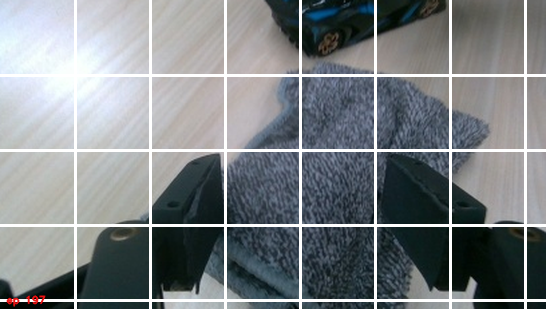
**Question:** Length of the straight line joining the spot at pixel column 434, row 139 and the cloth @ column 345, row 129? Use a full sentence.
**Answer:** The distance separating the spot at pixel column 434, row 139 and the cloth @ column 345, row 129 is roughly 4.9 centimeters.

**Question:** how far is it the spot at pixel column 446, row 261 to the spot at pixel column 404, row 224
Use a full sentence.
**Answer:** distance from the spot at pixel column 446, row 261 to the spot at pixel column 404, row 224 is roughly 1.7 centimeters

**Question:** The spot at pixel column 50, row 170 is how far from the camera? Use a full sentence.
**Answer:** The distance from the camera to the spot at pixel column 50, row 170 comes out to 17.6 centimeters.

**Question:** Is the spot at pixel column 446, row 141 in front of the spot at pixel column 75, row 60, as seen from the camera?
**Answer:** yes

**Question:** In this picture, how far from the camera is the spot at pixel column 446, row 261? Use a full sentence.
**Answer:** The spot at pixel column 446, row 261 sits 6.7 centimeters from the camera.

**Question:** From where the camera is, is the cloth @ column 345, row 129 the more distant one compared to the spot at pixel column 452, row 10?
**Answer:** no

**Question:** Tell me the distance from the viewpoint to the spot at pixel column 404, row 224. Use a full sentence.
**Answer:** The spot at pixel column 404, row 224 lies at roughly 8.3 centimeters from the camera.

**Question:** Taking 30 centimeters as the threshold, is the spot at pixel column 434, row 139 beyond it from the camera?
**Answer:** no

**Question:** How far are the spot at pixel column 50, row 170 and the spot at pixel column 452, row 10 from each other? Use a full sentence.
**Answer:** The direct distance between the spot at pixel column 50, row 170 and the spot at pixel column 452, row 10 works out to 32.1 centimeters.

